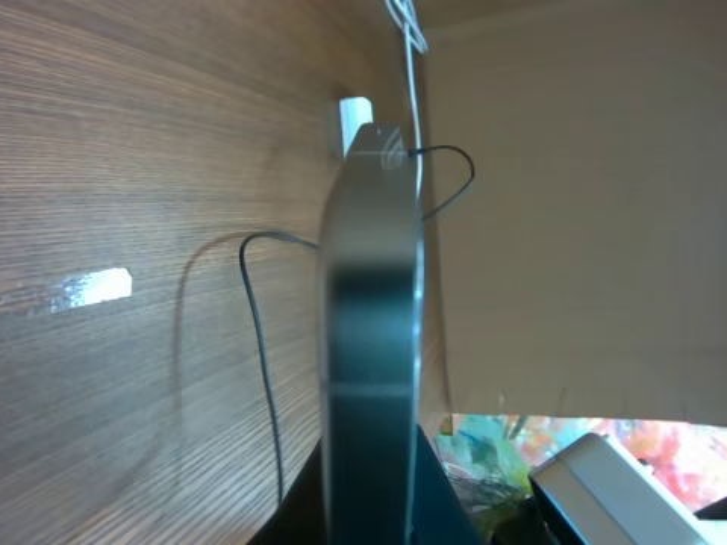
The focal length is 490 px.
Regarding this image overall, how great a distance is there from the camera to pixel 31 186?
0.258 m

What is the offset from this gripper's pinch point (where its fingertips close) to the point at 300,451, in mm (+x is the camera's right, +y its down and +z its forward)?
(-63, 143, 389)

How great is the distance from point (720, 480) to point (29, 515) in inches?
104.85

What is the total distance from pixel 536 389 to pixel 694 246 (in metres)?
0.380

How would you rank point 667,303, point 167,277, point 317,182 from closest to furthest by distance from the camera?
point 167,277
point 317,182
point 667,303

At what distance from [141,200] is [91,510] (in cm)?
18.8

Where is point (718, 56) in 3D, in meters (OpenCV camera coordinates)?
(0.576, -0.350, 0.773)

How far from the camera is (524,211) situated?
0.914 metres

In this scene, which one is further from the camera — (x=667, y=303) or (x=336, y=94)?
(x=667, y=303)

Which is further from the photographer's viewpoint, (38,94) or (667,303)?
(667,303)

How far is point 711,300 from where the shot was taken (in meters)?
0.820

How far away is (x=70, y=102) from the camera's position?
28.1 cm

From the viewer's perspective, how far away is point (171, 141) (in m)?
0.349

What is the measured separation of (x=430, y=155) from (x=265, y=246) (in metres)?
0.589

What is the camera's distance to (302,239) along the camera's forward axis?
506 mm

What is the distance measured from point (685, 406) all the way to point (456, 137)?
2.120ft

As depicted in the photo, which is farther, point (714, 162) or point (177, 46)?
point (714, 162)

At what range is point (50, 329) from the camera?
0.867ft

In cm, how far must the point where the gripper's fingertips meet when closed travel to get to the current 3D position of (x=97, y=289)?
25.2

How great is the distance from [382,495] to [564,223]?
913mm

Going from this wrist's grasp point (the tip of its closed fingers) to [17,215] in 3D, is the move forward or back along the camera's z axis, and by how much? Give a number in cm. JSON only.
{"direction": "forward", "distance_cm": 15.6}

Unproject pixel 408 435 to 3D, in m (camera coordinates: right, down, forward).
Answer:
(0.006, 0.020, 0.061)

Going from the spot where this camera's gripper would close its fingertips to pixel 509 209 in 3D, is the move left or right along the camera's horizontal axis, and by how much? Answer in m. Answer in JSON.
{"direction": "right", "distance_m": 0.276}

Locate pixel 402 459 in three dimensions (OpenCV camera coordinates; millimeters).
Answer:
(5, 24, 61)

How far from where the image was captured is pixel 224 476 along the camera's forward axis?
38.2 cm

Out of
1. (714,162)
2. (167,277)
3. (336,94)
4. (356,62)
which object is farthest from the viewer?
(714,162)

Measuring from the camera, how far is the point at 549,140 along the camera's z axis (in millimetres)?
882
